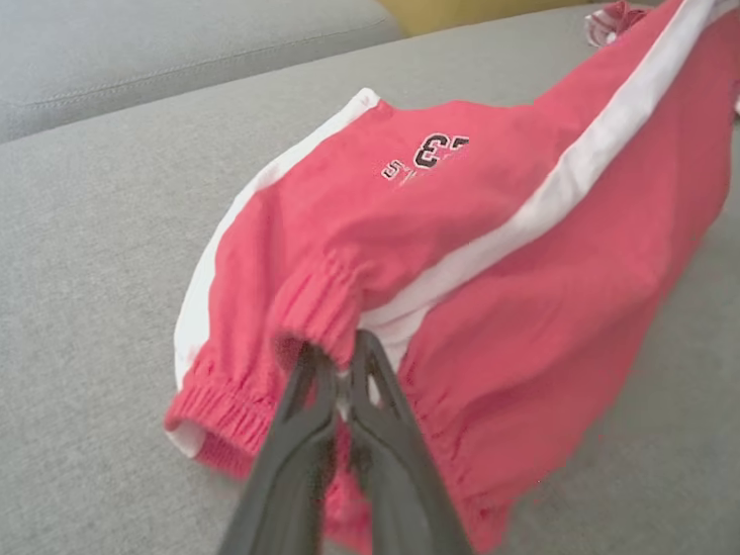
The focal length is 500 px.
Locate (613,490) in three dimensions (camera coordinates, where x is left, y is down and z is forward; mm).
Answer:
(-106, 93, 216)

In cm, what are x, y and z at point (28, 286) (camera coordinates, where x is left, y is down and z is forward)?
(18.3, 0.5, 25.2)

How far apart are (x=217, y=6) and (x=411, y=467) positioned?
0.707m

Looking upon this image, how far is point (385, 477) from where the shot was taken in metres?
0.071

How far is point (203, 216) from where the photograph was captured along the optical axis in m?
0.295

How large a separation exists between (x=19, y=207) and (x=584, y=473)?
13.94 inches

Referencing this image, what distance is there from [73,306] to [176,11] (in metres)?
0.515

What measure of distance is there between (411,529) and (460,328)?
73mm

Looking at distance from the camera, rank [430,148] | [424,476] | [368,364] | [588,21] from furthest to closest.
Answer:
[588,21], [430,148], [368,364], [424,476]

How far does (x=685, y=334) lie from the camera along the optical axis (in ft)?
0.878

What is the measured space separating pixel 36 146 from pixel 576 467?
42.2cm

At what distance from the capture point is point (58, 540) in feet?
0.564

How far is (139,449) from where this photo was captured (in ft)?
0.646

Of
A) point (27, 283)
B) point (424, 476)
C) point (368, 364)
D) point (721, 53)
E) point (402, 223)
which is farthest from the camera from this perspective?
point (27, 283)

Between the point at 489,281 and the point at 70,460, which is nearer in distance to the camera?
the point at 489,281

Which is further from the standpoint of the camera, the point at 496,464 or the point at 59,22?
the point at 59,22

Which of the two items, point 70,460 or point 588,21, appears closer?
point 70,460

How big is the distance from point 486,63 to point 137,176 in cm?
32.4

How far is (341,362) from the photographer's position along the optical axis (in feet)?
0.299

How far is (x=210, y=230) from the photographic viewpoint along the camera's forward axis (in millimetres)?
285

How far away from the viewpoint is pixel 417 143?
1.084ft

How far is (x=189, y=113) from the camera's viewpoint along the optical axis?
1.297 ft

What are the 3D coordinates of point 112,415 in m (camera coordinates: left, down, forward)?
(0.112, 0.060, 0.205)
